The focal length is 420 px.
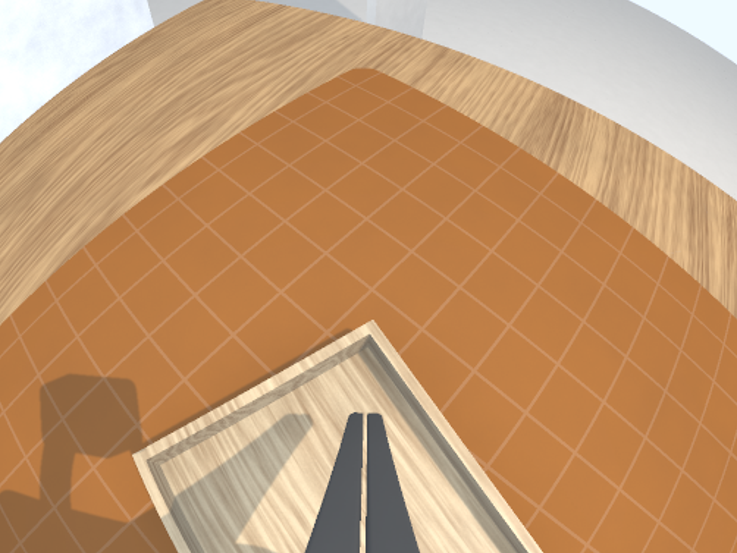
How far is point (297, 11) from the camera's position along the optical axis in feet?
1.084

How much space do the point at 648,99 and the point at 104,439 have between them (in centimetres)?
251.4

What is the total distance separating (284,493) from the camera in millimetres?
131

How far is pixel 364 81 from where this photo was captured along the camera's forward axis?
263 millimetres

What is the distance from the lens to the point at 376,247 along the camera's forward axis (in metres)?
0.191

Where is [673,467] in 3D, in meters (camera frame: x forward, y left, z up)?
(0.140, -0.136, -0.082)

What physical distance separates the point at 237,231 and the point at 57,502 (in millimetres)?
146

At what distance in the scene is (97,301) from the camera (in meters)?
0.169

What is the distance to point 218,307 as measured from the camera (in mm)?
171

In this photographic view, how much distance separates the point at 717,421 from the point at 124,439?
270 millimetres

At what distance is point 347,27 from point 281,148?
16.7cm

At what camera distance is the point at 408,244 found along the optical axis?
0.193 m

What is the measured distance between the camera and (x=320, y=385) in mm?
153

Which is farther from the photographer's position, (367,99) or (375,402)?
(367,99)

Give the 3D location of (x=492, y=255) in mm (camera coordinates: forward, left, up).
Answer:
(192, -58, 10)

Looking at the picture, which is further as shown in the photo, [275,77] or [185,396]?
[275,77]
